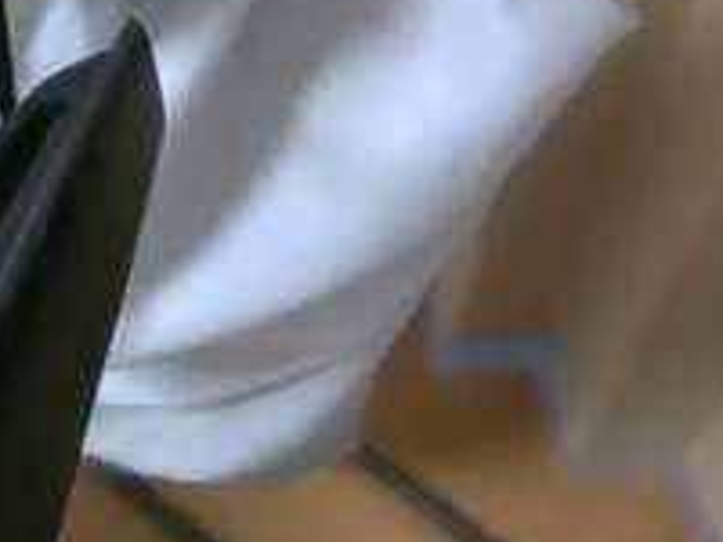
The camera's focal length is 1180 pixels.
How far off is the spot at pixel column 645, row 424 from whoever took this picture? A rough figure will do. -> Approx. 46in
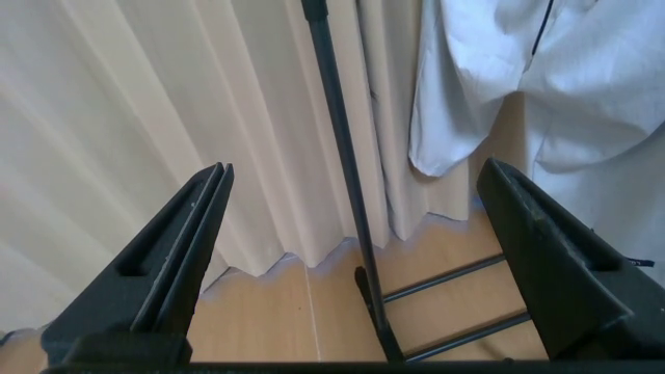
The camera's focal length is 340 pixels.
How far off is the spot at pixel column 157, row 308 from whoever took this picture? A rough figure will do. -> Approx. 4in
